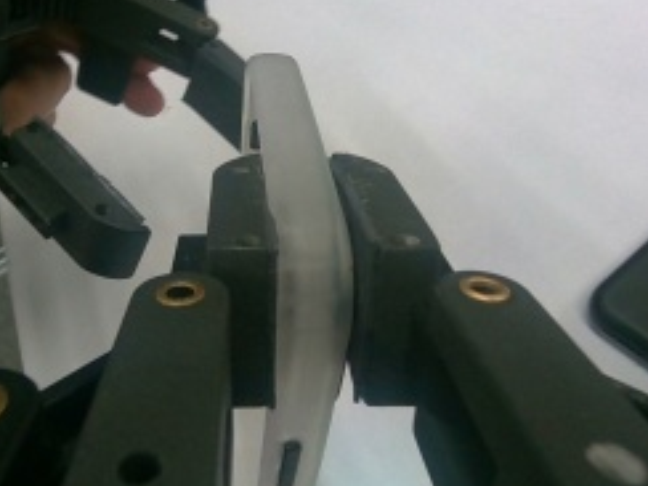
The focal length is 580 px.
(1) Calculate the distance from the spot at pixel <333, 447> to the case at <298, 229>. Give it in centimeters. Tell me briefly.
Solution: roughly 17.1 cm
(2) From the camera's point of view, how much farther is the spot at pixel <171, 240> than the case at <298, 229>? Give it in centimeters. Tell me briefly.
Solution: It's 23.0 cm farther away.
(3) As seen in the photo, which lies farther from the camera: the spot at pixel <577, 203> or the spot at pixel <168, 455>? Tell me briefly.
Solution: Looks like the spot at pixel <577, 203>.
